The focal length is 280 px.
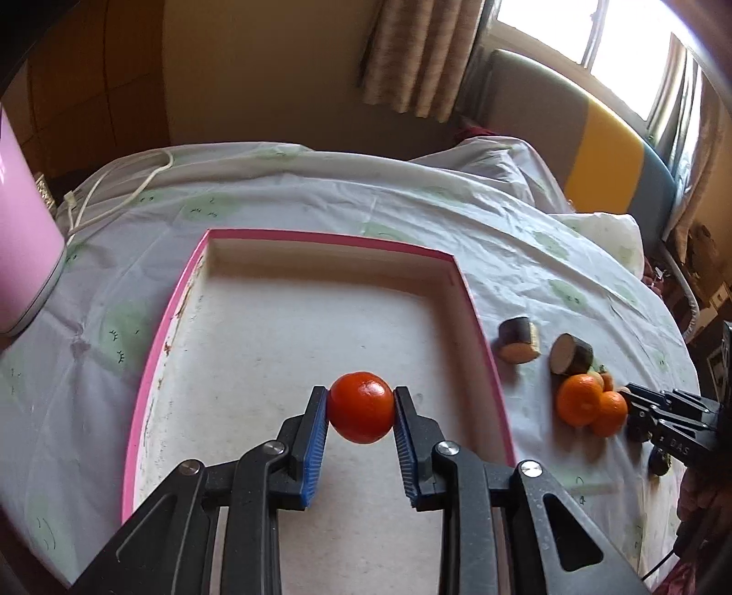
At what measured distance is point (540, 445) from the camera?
0.155 metres

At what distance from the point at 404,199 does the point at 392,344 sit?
18.4 centimetres

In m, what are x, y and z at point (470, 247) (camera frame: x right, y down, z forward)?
(0.112, -0.074, 0.265)

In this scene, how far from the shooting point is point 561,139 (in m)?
0.638

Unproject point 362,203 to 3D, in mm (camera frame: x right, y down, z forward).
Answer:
(3, -118, 269)

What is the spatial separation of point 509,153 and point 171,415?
79.4cm

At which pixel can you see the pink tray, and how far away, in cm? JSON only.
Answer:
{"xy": [151, 380], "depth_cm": 11.3}

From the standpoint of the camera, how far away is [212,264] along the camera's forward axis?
0.186m

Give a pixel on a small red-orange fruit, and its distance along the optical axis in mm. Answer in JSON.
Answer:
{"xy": [362, 406], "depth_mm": 105}

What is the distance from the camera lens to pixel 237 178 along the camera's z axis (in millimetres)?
272

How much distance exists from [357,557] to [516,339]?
168 millimetres

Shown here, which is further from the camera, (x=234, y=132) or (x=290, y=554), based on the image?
(x=234, y=132)

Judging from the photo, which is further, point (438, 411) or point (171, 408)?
point (438, 411)

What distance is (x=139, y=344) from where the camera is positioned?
0.146 metres

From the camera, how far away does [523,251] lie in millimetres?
280

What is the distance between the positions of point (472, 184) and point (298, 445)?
0.376 meters

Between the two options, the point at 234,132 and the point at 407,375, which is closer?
the point at 407,375

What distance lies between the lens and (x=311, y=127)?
3.213 ft

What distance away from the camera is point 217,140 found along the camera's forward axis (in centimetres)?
107.6
